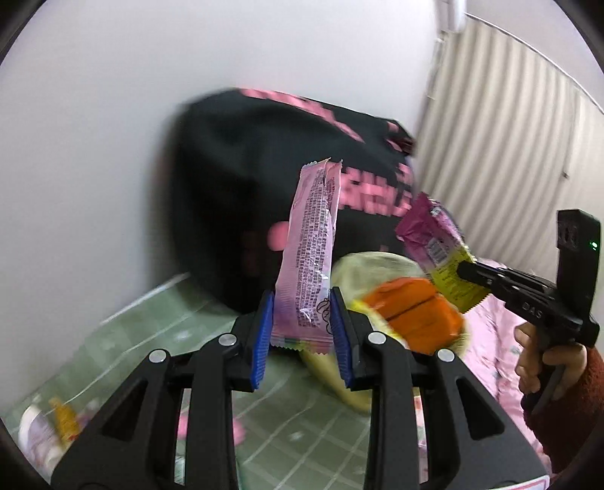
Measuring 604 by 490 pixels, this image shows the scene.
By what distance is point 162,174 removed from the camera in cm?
22.1

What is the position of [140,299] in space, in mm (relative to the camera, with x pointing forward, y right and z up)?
(241, -208, -76)

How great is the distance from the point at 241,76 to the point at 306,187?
21.9 cm

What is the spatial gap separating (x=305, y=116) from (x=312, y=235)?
9.94 inches

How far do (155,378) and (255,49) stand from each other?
1.100ft

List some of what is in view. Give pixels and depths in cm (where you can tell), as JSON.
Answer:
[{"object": "long pink wrapper", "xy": [312, 248], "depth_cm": 10.7}, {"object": "yellowish trash bag", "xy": [340, 381]}]

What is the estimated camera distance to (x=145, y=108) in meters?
0.162

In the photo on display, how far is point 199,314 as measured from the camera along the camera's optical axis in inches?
10.33

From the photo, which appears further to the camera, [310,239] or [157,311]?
[157,311]

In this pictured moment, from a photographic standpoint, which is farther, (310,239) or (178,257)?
(178,257)

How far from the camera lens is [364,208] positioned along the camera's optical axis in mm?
396

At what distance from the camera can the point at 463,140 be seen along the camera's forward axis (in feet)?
4.613

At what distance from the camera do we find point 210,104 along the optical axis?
201 mm

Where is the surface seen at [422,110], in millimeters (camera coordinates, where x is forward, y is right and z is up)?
(1494, 1015, 1083)

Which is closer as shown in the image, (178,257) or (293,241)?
(293,241)

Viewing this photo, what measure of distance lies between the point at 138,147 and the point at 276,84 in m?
0.214

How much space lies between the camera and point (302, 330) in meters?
0.106

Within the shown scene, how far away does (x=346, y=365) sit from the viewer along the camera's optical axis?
0.067 meters
